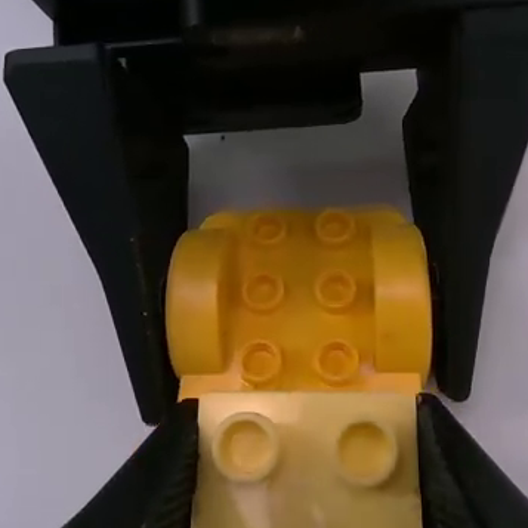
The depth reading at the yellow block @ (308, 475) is 88 mm.
